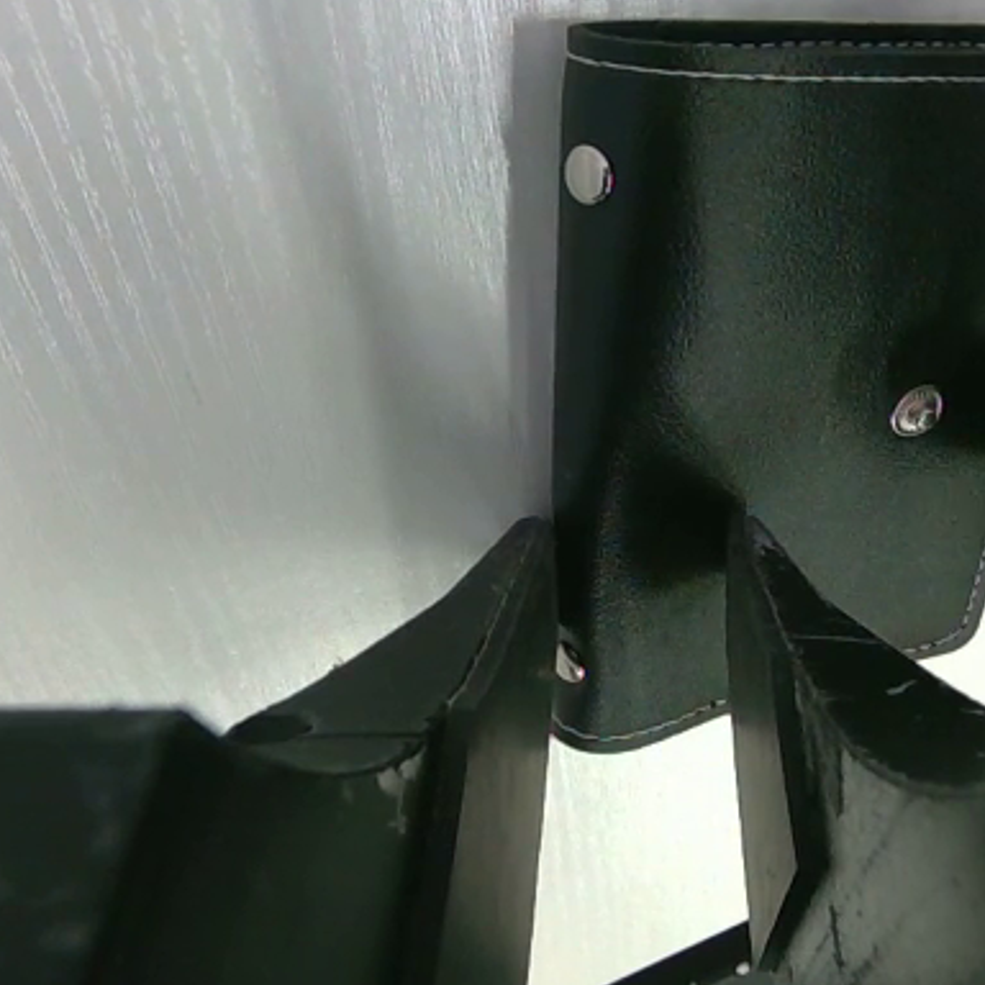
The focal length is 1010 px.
Tell me whether the black card holder at <829, 227> is left or right of the end effector. Answer in a sentence.
Answer:
Relative to my fingers, the black card holder at <829, 227> is on my right.
Distance from the jaw tips to the black card holder at <829, 227> along the approach axis? Answer in a sentence.
Answer:
The gripper's remaining advance to be level with the black card holder at <829, 227> is 1.7 cm.
